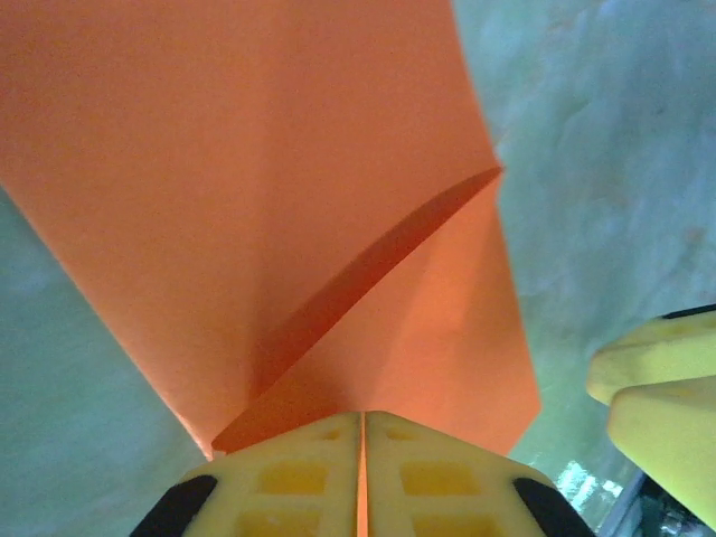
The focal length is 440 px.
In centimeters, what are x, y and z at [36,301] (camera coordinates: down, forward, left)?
(0.5, 6.3, 4.6)

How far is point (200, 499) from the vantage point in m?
0.059

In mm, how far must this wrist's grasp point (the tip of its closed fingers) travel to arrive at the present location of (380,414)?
9

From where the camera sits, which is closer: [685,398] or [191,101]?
[191,101]

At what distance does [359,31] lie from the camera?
3.52 inches

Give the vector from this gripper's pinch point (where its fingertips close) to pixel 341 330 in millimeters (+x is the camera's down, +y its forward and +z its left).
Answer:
(-16, 4, 5)

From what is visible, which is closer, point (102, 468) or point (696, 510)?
point (102, 468)

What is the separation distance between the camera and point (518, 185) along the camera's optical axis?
0.134 metres

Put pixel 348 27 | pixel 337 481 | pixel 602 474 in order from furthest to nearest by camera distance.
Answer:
1. pixel 602 474
2. pixel 348 27
3. pixel 337 481

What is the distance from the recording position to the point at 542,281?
0.501ft

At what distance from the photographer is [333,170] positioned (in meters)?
0.091

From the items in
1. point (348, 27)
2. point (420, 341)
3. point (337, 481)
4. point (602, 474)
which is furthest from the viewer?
point (602, 474)

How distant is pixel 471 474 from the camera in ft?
0.219

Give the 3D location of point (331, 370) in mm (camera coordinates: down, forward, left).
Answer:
(23, 99, 6)

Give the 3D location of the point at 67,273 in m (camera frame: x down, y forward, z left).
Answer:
(0.001, 0.065, 0.043)

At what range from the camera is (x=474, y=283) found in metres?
0.128

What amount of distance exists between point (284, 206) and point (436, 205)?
0.044 meters

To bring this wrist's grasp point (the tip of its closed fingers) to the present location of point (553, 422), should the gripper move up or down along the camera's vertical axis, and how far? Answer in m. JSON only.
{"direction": "down", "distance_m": 0.033}

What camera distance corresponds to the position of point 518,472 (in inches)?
2.57

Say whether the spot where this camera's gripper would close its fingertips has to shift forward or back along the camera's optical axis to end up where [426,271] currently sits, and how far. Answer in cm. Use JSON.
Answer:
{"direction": "forward", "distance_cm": 1.9}

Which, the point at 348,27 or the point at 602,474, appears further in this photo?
the point at 602,474

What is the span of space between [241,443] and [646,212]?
0.206 m

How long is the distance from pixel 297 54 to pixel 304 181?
2.4cm

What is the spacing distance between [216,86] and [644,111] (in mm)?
186

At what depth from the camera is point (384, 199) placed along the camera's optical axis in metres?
0.101

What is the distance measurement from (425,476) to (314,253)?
0.046m

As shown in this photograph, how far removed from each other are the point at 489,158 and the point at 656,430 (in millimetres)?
80
